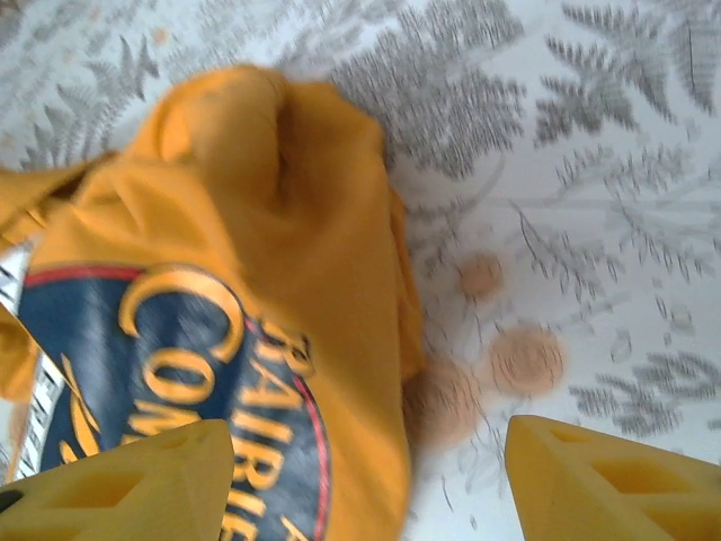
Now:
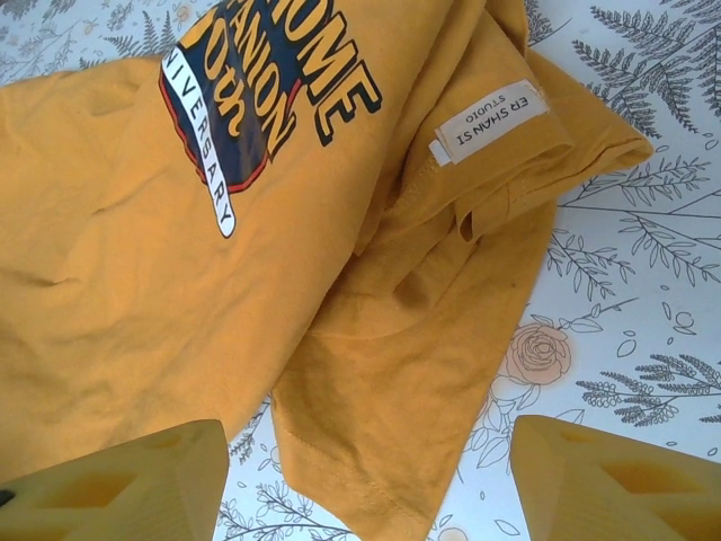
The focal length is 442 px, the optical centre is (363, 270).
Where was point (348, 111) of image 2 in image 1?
moved
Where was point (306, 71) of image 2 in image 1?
moved
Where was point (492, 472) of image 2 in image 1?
[484, 497]
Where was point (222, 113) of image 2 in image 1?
moved
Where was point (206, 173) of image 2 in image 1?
moved
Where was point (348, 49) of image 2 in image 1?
moved
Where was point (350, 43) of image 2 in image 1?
moved
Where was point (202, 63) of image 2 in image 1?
moved
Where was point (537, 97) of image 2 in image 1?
moved
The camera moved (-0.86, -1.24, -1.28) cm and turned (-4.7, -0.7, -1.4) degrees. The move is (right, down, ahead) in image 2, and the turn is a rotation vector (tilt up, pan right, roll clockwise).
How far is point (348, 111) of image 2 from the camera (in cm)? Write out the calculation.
Same point in image 1: it moved, so can't triangulate
Estimated depth ≈ 15.2 cm
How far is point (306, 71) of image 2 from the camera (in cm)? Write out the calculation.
Same point in image 1: it moved, so can't triangulate
Estimated depth ≈ 16.3 cm
